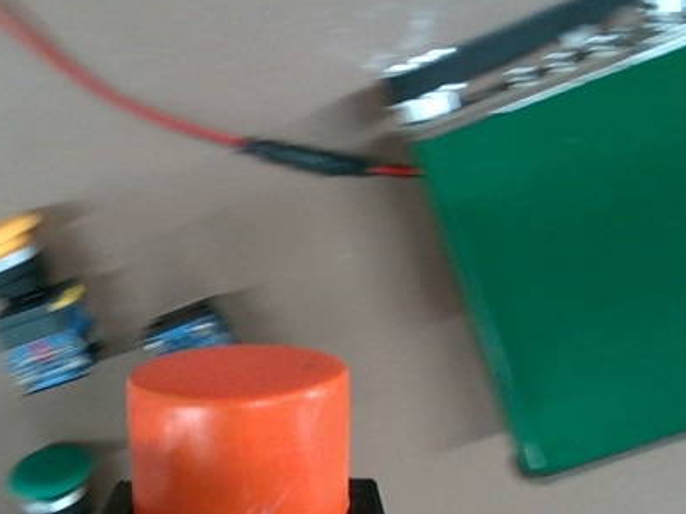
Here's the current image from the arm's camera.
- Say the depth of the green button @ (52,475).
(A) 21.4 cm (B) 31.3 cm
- B
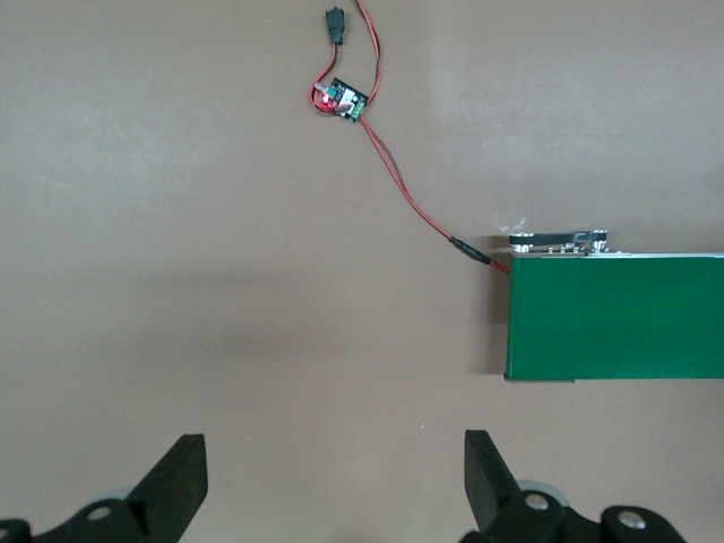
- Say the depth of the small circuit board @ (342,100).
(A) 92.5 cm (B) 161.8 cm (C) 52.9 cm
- C
